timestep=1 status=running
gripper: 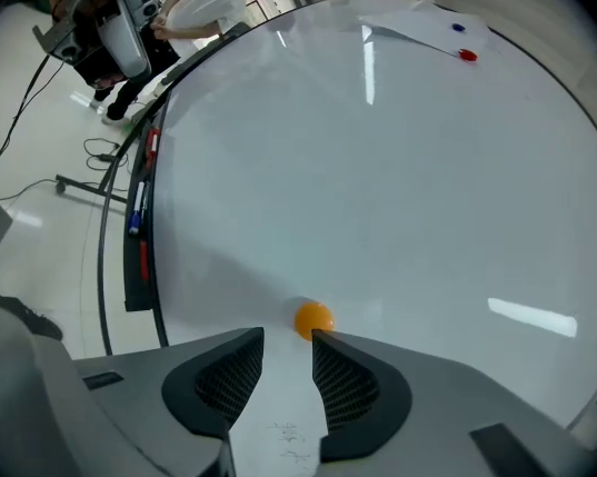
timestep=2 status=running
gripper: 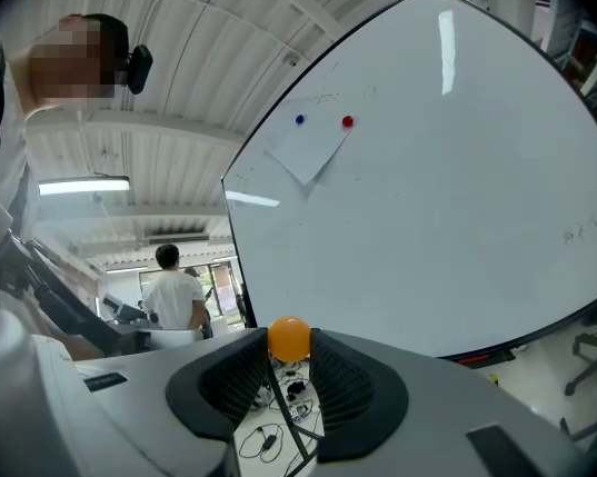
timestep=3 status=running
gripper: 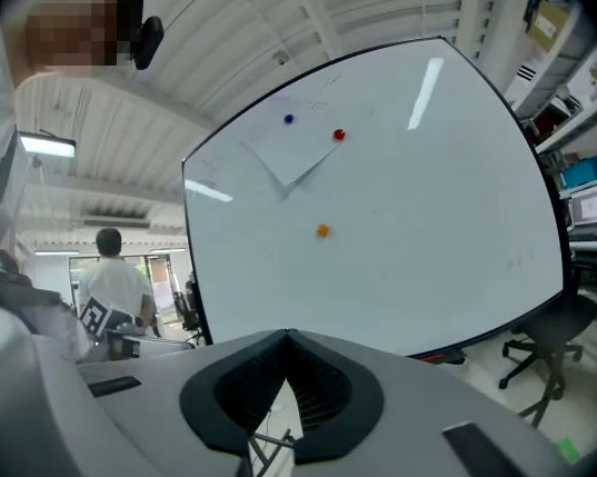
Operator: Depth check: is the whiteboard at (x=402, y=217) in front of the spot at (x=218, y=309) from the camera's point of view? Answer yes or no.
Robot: yes
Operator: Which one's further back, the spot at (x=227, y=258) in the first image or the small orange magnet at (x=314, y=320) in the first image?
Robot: The spot at (x=227, y=258) in the first image lies farther out.
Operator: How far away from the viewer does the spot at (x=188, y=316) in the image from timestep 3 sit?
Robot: About 2922 mm from the camera.
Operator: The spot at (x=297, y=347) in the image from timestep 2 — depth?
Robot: It's 98 mm away.
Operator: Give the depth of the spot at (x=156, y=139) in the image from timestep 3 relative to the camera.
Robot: It's 1443 mm away.
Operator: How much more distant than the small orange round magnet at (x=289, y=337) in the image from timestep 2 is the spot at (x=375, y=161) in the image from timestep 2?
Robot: The spot at (x=375, y=161) in the image from timestep 2 is 243 mm farther back.
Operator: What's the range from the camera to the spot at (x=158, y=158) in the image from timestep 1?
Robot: 303 mm from the camera.
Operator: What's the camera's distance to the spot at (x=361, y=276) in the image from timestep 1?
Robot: I'd say 126 mm.
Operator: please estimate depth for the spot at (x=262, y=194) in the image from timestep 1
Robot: About 171 mm.
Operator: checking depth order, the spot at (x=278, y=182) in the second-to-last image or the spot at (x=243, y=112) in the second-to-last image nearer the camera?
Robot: I'd say the spot at (x=278, y=182) in the second-to-last image.
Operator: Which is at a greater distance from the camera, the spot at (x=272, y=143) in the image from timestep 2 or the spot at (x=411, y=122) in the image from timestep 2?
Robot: The spot at (x=272, y=143) in the image from timestep 2 is farther.
